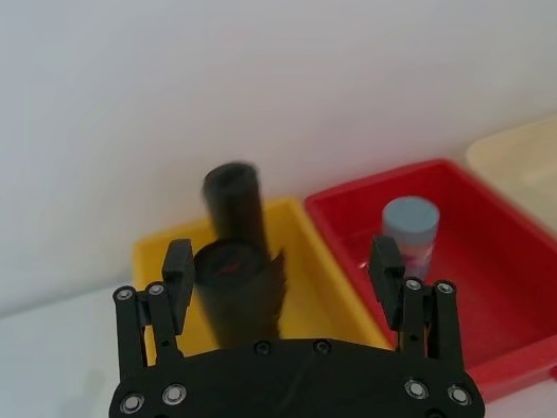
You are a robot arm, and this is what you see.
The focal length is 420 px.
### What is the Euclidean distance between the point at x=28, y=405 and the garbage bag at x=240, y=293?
about 27.5 centimetres

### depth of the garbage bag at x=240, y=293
about 24.5 centimetres

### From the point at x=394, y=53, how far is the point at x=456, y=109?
about 11.9 centimetres

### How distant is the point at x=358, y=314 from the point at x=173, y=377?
about 24.3 centimetres

